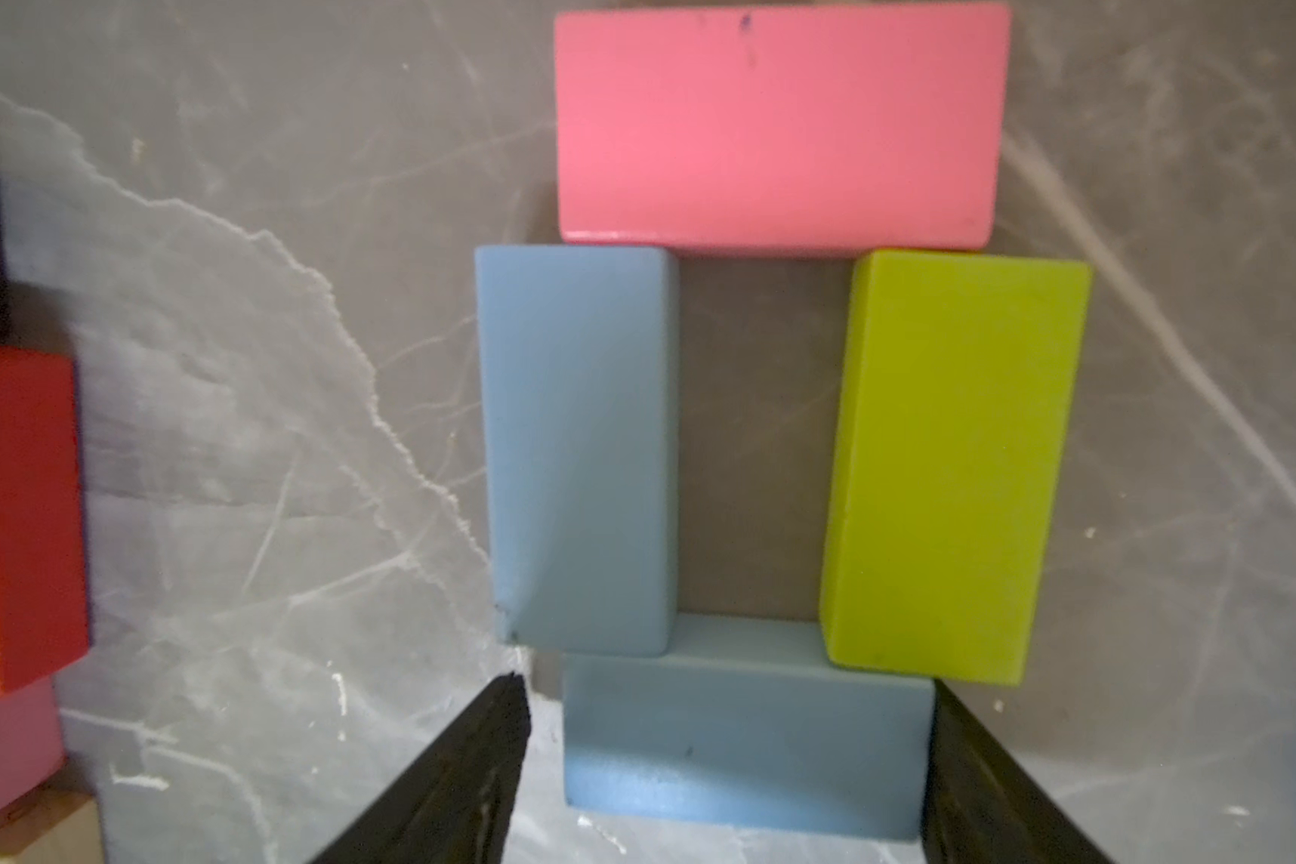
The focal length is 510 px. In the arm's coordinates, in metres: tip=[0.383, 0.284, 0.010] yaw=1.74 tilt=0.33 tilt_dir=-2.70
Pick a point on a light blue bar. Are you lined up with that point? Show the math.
Light blue bar: pixel (747, 742)
Spot straight below the gripper: (706, 705)
Offset right in the picture ≈ 0.008 m
Offset up in the picture ≈ 0.001 m
Picture right, in the arm's axes = (cos(yaw), sin(yaw)) = (cos(1.74), sin(1.74)) = (-0.168, 0.986)
Picture up, in the arm's axes = (-sin(yaw), cos(yaw)) = (-0.986, -0.168)
Move = offset right × picture right + offset up × picture up = 0.008 × (-0.168, 0.986) + 0.001 × (-0.986, -0.168) = (-0.002, 0.008) m
Target = tip + move = (0.383, 0.284) + (-0.002, 0.008) = (0.381, 0.292) m
Length of the move = √((-0.002)² + 0.008²) = 0.008 m
Lined up (within 0.02 m)? 0.008 < 0.02, so yes
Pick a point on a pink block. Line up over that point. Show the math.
Pink block: pixel (779, 125)
Spot straight below the gripper: (706, 705)
Offset right in the picture ≈ 0.010 m
Offset up in the picture ≈ 0.090 m
Picture right, in the arm's axes = (cos(yaw), sin(yaw)) = (cos(1.74), sin(1.74)) = (-0.168, 0.986)
Picture up, in the arm's axes = (-sin(yaw), cos(yaw)) = (-0.986, -0.168)
Move = offset right × picture right + offset up × picture up = 0.010 × (-0.168, 0.986) + 0.090 × (-0.986, -0.168) = (-0.090, -0.005) m
Target = tip + move = (0.383, 0.284) + (-0.090, -0.005) = (0.293, 0.279) m
Length of the move = √((-0.090)² + (-0.005)²) = 0.090 m
Lined up already (within 0.02 m)? 0.090 ≥ 0.02, so no
